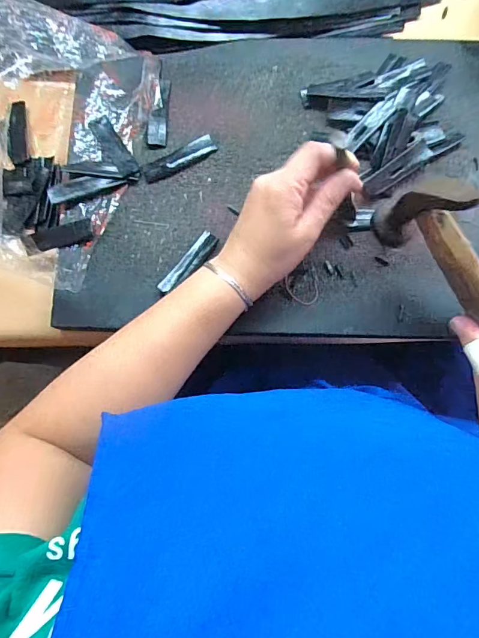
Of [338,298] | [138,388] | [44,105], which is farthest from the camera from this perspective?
[44,105]

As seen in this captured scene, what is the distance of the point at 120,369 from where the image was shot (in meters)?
0.30

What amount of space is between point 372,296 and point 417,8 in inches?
12.59

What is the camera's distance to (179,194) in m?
0.39

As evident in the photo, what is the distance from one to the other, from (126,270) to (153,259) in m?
0.03

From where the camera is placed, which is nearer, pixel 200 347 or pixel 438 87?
pixel 200 347

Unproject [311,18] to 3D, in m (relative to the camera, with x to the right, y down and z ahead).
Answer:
(0.073, -0.305, 0.414)

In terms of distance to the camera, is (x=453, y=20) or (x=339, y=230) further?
(x=453, y=20)

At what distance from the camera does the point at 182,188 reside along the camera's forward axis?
0.39 meters

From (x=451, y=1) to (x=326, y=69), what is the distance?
0.562ft

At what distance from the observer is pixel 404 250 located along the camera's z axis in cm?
36.6

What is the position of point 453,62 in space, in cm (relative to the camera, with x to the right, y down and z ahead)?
(20.4, -24.5, 38.8)

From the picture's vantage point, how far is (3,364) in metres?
0.54

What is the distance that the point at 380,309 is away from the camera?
0.36 metres

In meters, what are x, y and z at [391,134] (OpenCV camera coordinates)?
(0.137, -0.166, 0.366)

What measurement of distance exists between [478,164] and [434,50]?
0.404ft

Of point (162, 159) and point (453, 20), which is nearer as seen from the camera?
point (162, 159)

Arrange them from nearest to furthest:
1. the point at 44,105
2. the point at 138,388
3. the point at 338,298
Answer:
the point at 138,388, the point at 338,298, the point at 44,105

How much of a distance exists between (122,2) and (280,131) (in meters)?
0.19

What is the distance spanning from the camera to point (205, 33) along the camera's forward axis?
39.8cm

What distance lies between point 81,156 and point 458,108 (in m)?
0.36

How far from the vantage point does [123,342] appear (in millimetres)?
315

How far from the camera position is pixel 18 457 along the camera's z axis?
0.26m
